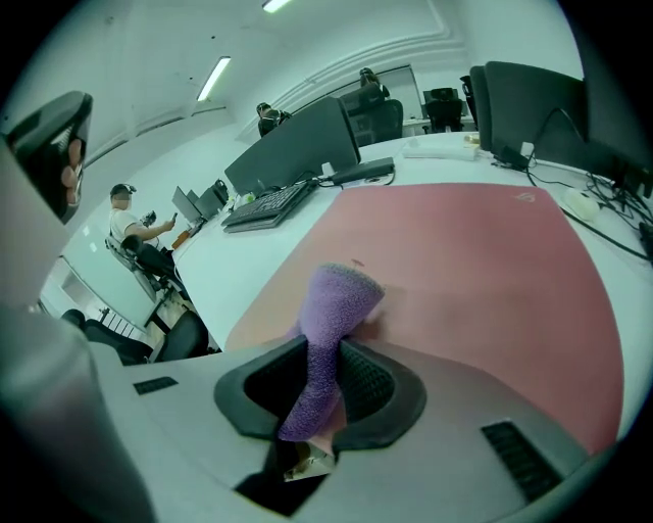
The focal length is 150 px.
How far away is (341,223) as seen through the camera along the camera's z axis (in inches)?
10.59

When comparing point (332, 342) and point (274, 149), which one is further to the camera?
point (274, 149)

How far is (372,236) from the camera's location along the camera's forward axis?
0.21 meters

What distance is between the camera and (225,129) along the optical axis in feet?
10.29

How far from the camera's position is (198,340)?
2.175 ft

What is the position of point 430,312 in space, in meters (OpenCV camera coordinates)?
(0.092, 0.046, 0.115)

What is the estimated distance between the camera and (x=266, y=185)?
72.3 cm

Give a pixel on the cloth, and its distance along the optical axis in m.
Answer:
(329, 328), 0.093 m

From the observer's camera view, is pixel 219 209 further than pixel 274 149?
Yes

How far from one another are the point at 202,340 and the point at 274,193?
87.8 cm

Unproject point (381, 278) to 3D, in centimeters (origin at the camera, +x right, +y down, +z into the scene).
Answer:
(6.2, 2.1, 16.0)

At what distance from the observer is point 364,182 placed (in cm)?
38.4

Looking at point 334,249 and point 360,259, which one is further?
point 334,249

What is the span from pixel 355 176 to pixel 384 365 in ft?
1.49

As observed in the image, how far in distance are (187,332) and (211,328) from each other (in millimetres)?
874

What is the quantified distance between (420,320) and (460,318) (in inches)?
1.37

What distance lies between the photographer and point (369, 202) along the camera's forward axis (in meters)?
0.28

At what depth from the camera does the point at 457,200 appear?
191mm
